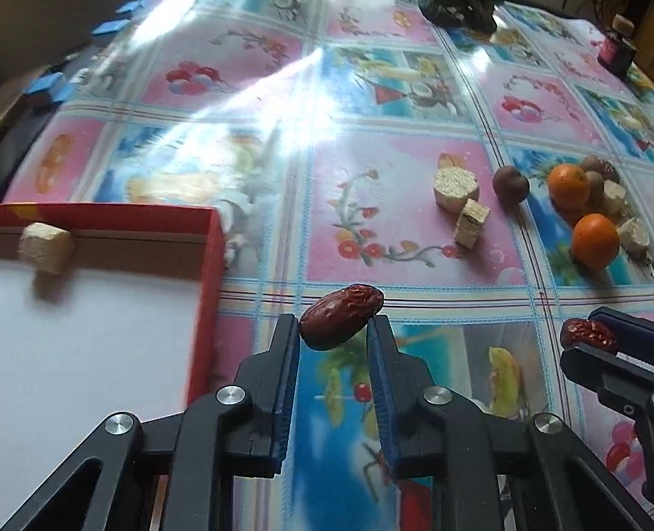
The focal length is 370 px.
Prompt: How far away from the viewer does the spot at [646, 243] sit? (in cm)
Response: 19.7

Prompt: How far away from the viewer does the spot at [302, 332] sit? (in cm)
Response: 12.3

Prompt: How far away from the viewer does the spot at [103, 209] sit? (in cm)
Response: 17.5

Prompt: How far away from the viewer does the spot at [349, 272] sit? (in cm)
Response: 19.4

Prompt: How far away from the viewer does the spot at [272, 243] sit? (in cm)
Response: 20.2

